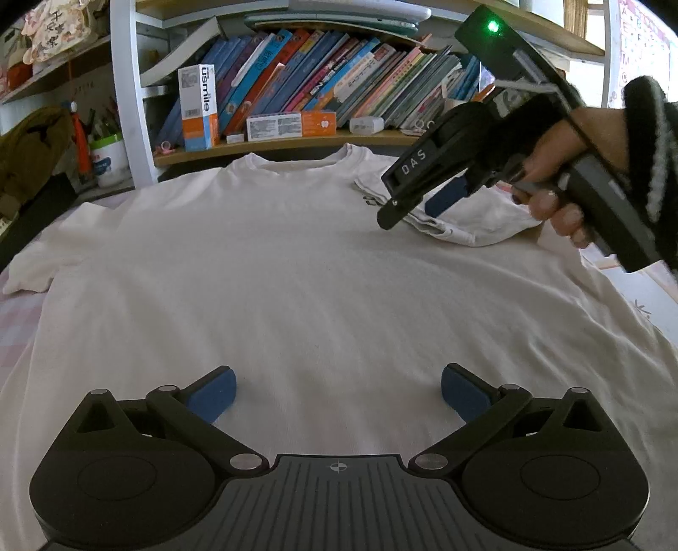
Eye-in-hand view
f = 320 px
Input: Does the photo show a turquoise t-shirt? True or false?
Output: false
Input: Which is the more distant of the point at (355, 503) and the white t-shirt at (263, 271)?
Output: white t-shirt at (263, 271)
